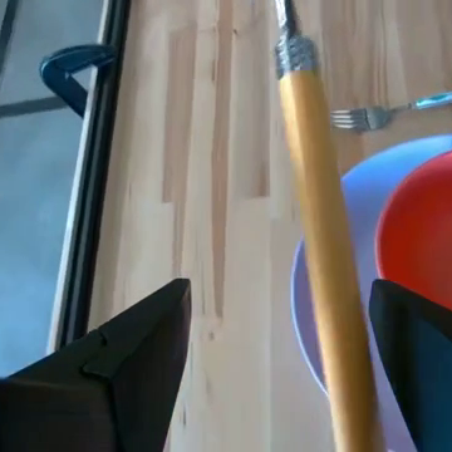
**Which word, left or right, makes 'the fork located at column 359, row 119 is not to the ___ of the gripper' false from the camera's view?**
right

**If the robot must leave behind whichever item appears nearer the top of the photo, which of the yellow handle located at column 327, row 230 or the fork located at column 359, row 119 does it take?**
the yellow handle

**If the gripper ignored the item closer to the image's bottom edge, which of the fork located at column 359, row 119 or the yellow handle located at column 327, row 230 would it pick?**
the fork

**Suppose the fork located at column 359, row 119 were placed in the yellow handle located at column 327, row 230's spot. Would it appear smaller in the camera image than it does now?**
no

